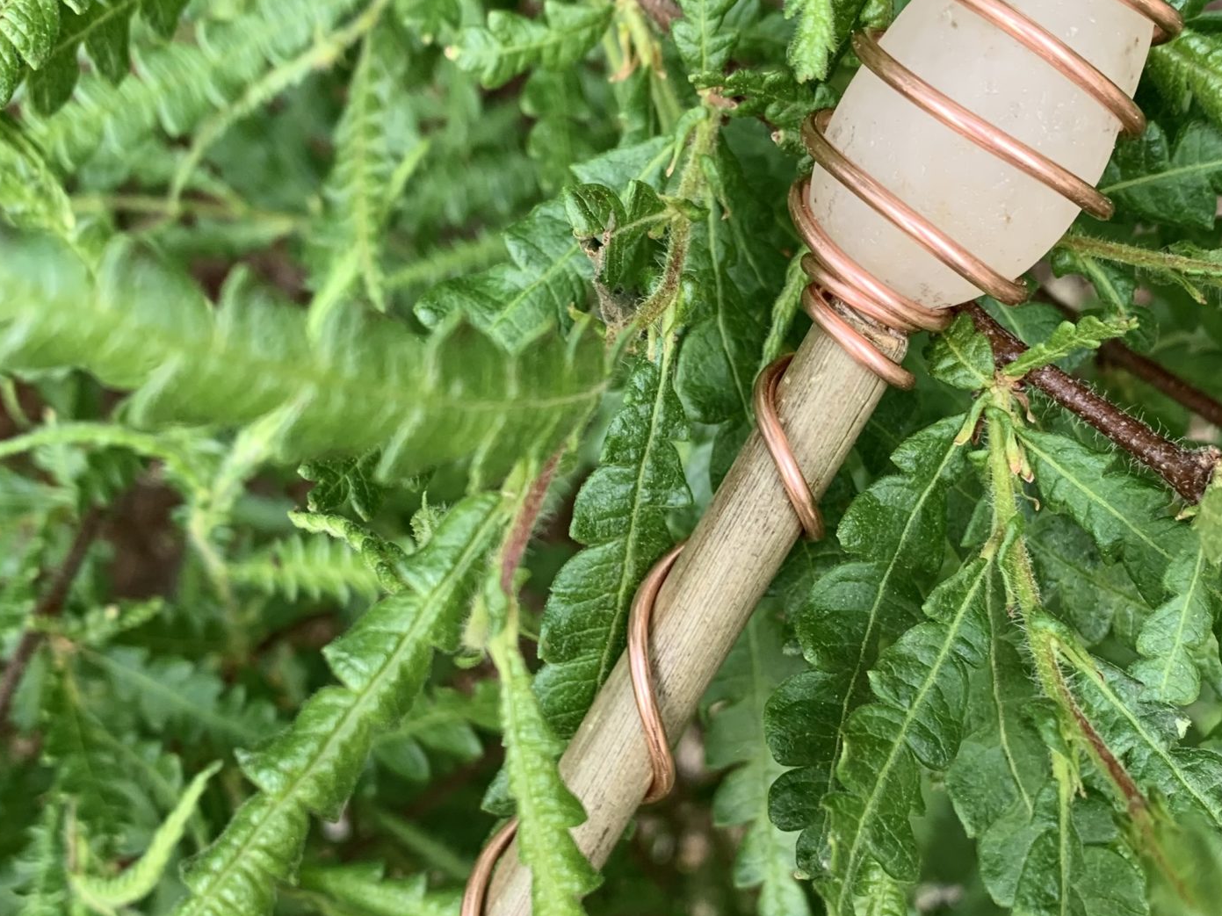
Query: What gripper opening do I need for the plant stem at (1107, 415) in mm?
Result: ~3 mm
